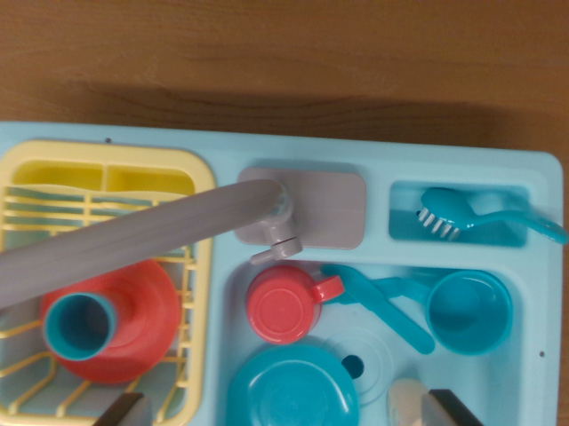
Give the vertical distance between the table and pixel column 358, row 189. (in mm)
Around 118 mm.
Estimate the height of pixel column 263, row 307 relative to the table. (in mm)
Around 86 mm.
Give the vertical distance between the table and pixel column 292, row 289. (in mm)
Around 86 mm.
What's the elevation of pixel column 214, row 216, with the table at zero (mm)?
Around 259 mm.
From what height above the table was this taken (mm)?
Around 461 mm.
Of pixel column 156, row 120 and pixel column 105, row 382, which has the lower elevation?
Pixel column 156, row 120.
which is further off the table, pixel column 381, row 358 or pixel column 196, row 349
Pixel column 196, row 349.
